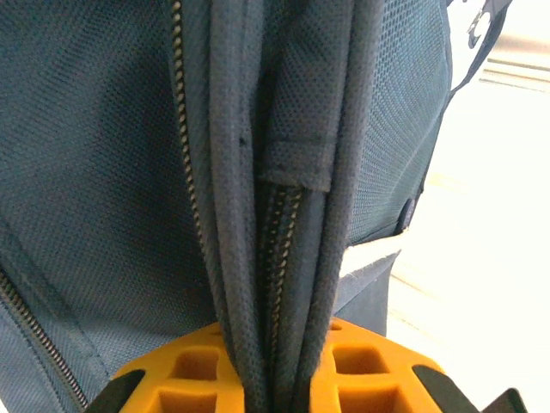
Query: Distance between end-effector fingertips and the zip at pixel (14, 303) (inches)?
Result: ~3.1 inches
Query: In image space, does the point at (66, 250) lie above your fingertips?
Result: yes
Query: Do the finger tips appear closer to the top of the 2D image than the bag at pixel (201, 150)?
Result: no
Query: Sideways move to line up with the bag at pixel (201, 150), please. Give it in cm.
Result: 1.3 centimetres left
